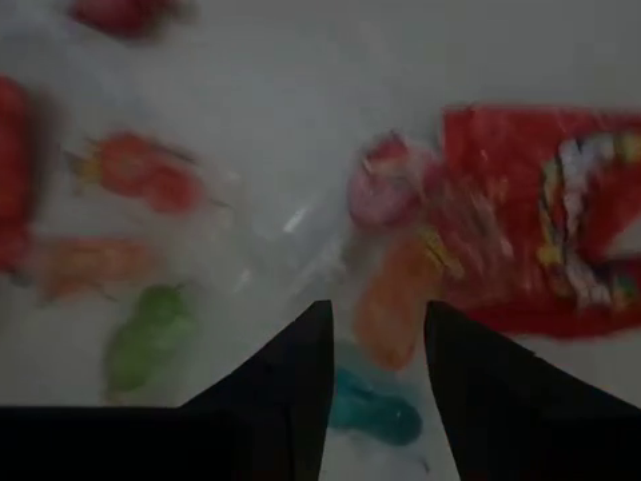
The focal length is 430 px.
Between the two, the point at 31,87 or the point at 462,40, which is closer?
the point at 462,40

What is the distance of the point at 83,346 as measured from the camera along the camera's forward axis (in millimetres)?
189

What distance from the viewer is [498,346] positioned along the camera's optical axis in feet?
0.250

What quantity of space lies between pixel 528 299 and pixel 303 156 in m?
0.089

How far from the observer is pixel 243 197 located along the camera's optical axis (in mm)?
166

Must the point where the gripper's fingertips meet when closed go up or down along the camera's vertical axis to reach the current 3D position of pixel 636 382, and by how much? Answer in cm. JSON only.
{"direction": "down", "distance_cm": 2.9}

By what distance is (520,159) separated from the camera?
12.8 cm

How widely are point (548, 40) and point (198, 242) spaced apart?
142 millimetres

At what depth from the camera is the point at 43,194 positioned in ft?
0.610

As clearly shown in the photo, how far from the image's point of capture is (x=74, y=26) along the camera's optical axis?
0.175 meters

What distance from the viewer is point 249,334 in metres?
0.171

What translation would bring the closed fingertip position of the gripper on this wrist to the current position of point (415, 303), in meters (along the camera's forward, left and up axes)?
(0.033, -0.015, -0.002)

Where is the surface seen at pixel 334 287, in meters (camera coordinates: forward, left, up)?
(0.161, -0.005, -0.018)

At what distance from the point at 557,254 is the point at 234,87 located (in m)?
0.124

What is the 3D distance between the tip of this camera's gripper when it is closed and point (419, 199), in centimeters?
4.5

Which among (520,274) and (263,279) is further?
(263,279)

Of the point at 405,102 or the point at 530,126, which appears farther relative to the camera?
the point at 405,102

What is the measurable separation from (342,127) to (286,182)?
2.8cm

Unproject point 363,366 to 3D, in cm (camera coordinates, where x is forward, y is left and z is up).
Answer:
(15.7, -1.6, -4.6)

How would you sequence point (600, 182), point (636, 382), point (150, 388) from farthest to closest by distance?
1. point (150, 388)
2. point (636, 382)
3. point (600, 182)

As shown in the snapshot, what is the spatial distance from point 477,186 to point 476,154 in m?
0.011

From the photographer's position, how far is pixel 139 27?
16.6 centimetres

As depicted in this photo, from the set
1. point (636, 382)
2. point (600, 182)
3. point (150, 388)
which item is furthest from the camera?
point (150, 388)

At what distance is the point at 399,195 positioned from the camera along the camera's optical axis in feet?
0.451

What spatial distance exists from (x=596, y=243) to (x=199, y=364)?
0.148 metres

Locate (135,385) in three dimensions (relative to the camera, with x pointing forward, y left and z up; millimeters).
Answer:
(175, 73, -58)

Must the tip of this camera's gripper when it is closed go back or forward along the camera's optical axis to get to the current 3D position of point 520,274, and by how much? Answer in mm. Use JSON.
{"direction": "forward", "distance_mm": 19}
